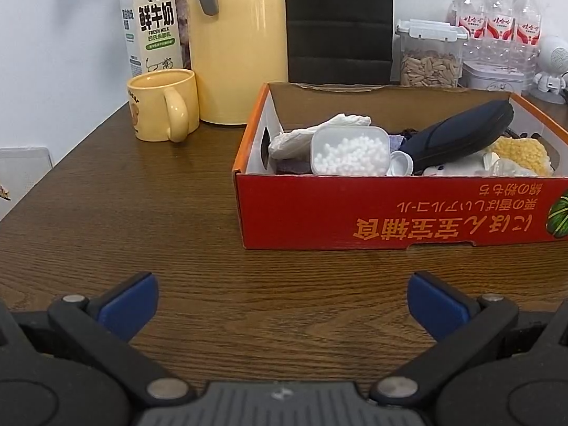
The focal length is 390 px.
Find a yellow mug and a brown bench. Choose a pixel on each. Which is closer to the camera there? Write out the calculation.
Yellow mug: at (161, 106), depth ≈ 47.3 cm
Brown bench: at (192, 237), depth ≈ 32.7 cm
Compare the depths: 32.7 < 47.3
Closer: brown bench
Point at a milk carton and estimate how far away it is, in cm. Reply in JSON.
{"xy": [150, 24], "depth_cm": 55.2}
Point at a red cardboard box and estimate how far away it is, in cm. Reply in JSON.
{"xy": [397, 219], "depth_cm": 28.4}
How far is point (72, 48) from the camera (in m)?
0.76
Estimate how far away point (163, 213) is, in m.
0.36
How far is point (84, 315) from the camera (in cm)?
8.3
